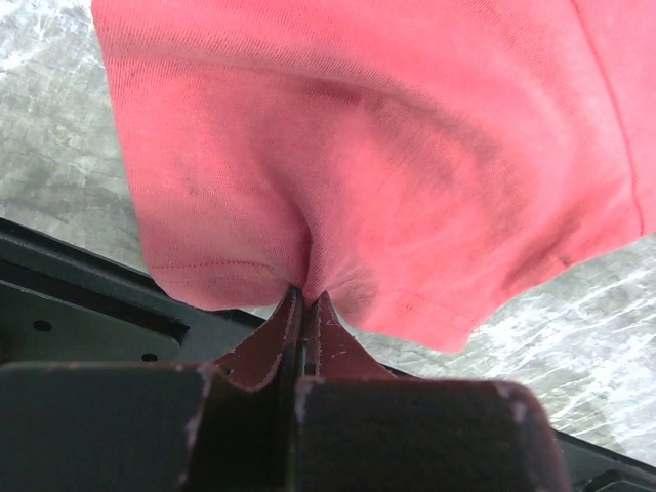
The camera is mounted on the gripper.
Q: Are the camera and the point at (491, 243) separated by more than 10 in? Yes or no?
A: no
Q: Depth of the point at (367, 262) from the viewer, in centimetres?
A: I'd say 15.5 cm.
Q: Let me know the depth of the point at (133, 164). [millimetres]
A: The camera is 123 mm from the point at (133, 164).
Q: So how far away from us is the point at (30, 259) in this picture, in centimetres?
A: 13.8 cm or so.
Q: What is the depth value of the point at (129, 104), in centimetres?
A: Looks like 11.2 cm.
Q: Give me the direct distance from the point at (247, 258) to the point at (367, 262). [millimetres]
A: roughly 45 mm
